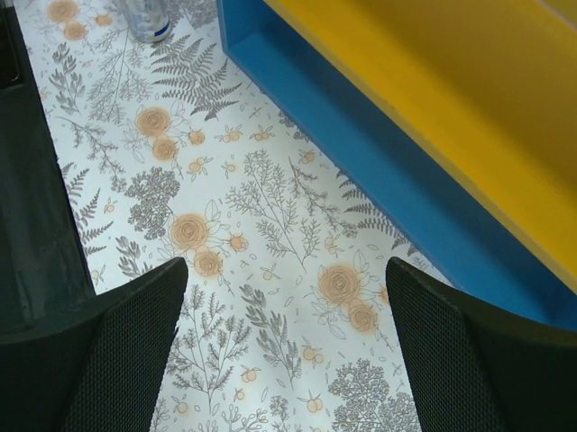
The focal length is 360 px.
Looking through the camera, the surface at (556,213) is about 0.26 metres away.
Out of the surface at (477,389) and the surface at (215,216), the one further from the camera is the surface at (215,216).
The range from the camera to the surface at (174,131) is 0.42 metres.
